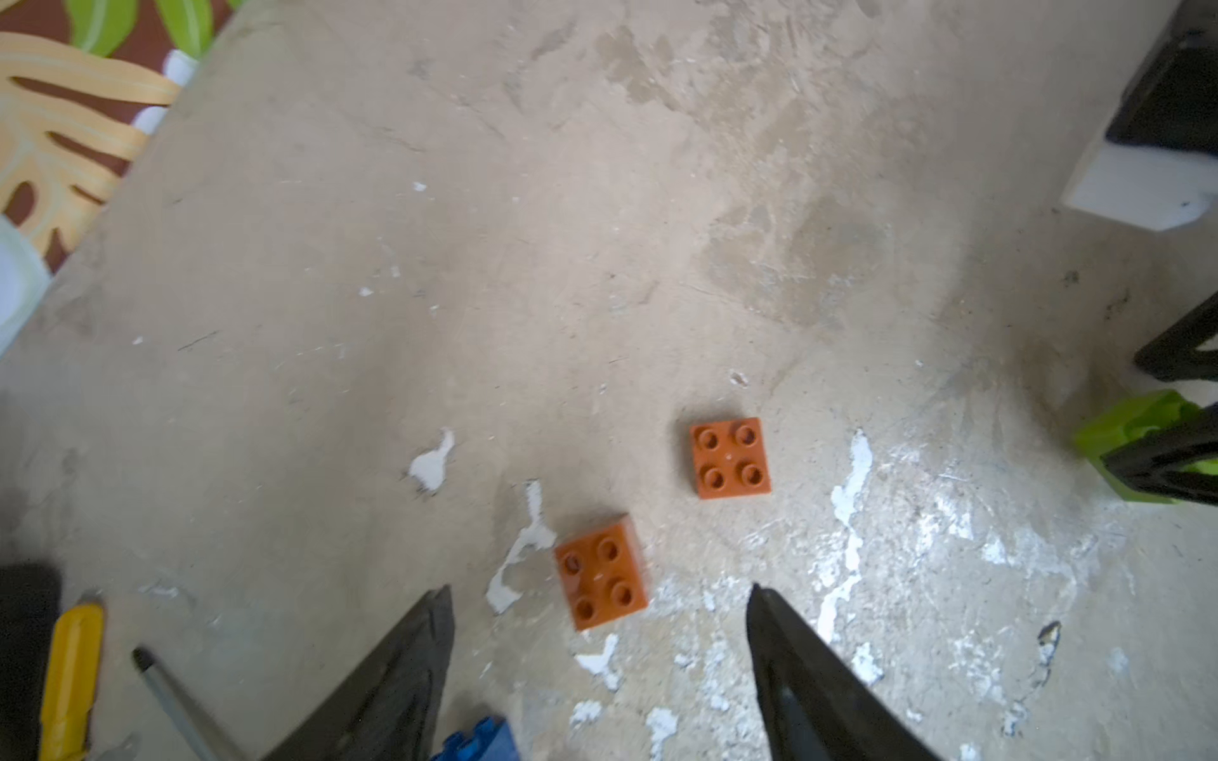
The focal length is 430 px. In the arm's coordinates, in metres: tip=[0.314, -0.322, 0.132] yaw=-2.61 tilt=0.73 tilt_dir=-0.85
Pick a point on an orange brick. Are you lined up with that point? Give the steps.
Orange brick: at (601, 572)
Going straight down, the gripper lands at: (638, 558)
Offset right in the image ≈ -0.016 m
Offset up in the image ≈ -0.005 m
Image right, in the arm's axes = (cos(yaw), sin(yaw)) = (cos(-2.61), sin(-2.61)) = (-0.862, -0.507)
Image up, in the arm's axes = (-sin(yaw), cos(yaw)) = (0.507, -0.862)
Move = offset right × image right + offset up × image up = -0.016 × (-0.862, -0.507) + (-0.005) × (0.507, -0.862) = (0.011, 0.012) m
New position = tip + move = (0.314, -0.322) + (0.011, 0.012) = (0.325, -0.310) m
Distance to move = √(0.011² + 0.012²) = 0.016 m
Lined up (within 0.02 m)? 0.016 < 0.02, so yes
